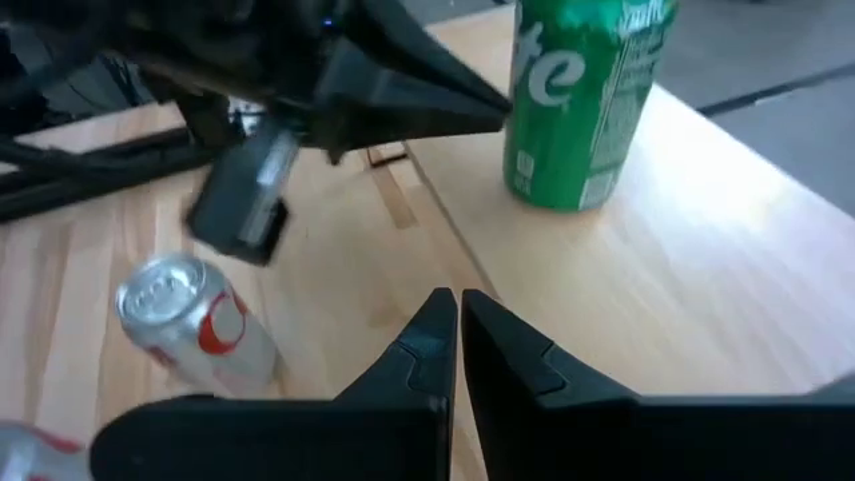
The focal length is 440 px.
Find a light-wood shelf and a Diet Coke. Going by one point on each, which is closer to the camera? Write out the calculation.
Light-wood shelf: at (668, 267), depth ≈ 21.7 cm
Diet Coke: at (194, 321), depth ≈ 25.8 cm
Comparison: 21.7 < 25.8
Closer: light-wood shelf
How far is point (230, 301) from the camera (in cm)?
28.2
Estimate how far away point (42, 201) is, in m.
0.492
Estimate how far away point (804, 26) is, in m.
2.213
